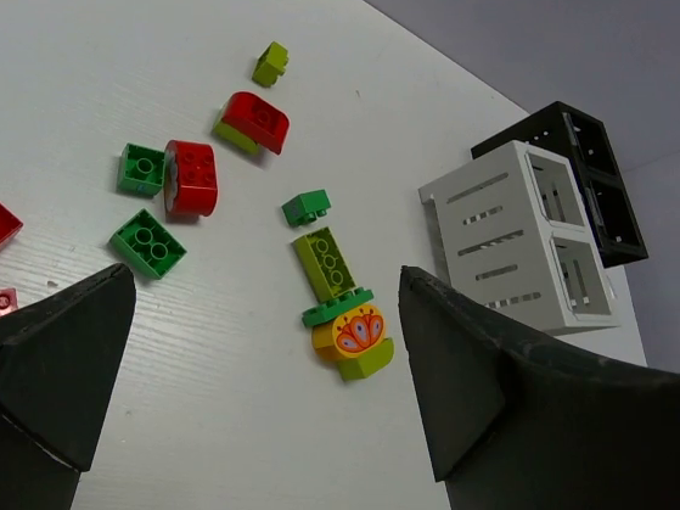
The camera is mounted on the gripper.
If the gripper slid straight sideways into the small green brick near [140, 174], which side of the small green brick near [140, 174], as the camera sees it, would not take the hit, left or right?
left
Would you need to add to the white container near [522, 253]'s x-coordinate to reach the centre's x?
no
